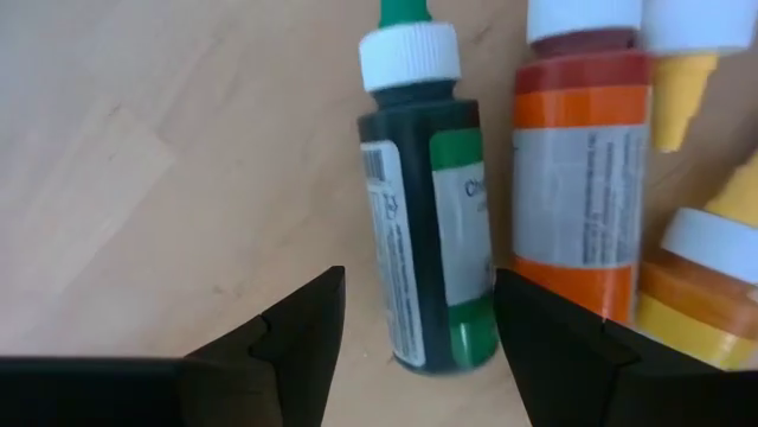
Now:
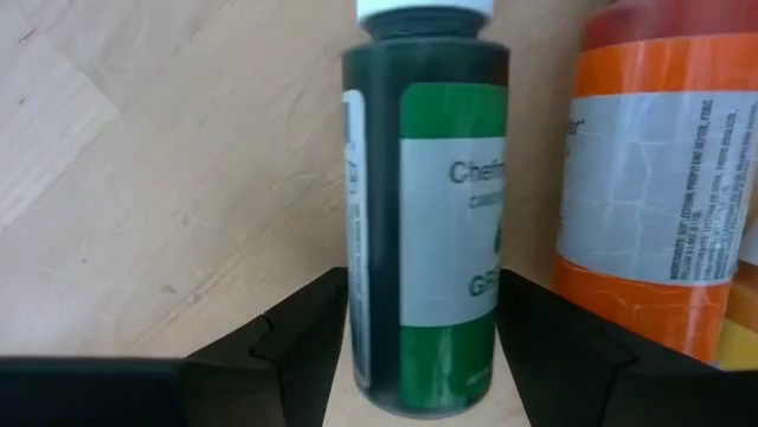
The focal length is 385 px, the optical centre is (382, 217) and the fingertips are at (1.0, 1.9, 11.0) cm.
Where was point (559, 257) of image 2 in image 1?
[512, 251]
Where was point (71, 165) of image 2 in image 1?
[144, 200]
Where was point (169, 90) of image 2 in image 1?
[214, 140]
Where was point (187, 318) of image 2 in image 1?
[231, 312]
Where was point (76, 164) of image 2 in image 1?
[147, 199]
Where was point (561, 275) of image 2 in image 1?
[513, 264]
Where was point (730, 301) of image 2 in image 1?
[642, 280]
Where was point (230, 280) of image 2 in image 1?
[264, 280]
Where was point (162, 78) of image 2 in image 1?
[209, 132]
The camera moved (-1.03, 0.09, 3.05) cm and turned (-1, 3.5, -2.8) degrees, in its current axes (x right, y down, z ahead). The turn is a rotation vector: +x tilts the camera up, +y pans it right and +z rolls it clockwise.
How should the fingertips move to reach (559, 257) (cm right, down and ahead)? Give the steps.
In image 1: (512, 251)
Lens distortion: small
Corrected for the turn = (512, 251) rotated by (1, -3.5, 2.8) degrees = (485, 249)
Parallax in x = 485 - 559 = -74 px
Pixels from centre = 485 - 382 = 103 px
Depth = (focal length * move right - pixels from centre * move ahead) / parallax = (385 * (-1.03) - 103 * 3.05) / (-74) = (-396.55 - 314.15) / (-74) = -710.7 / (-74) = 9.6 cm
Right of the camera = (x - centre x) * depth / focal length = (559 - 382) * 9.6 / 385 = 4.4 cm
Down from the camera = (y - centre y) * depth / focal length = (257 - 217) * 9.6 / 385 = 1.0 cm
Offset = (right, down, depth) - fingertips = (4.4, 1.0, 9.6) - (1.0, 1.9, 11.0) = (3.4, -0.9, -1.4) cm
Would closing now pinch that exact spot? maybe
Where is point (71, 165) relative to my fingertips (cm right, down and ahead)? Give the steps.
In image 1: (144, 200)
Lens distortion: small
Corrected for the turn = (144, 200) rotated by (1, -3.5, 2.8) degrees = (111, 180)
Parallax in x = 111 - 71 = 40 px
Pixels from centre = 111 - 382 = -271 px
Depth = (focal length * move right - pixels from centre * move ahead) / parallax = (385 * (-1.03) - (-271) * 3.05) / 40 = (-396.55 - (-826.55)) / 40 = 430 / 40 = 10.8 cm
Right of the camera ~ -8.9 cm
Down from the camera ~ -1.5 cm
Offset = (right, down, depth) - fingertips = (-8.9, -1.5, 10.8) - (1.0, 1.9, 11.0) = (-9.9, -3.4, -0.2) cm
Would closing now pinch that exact spot? no
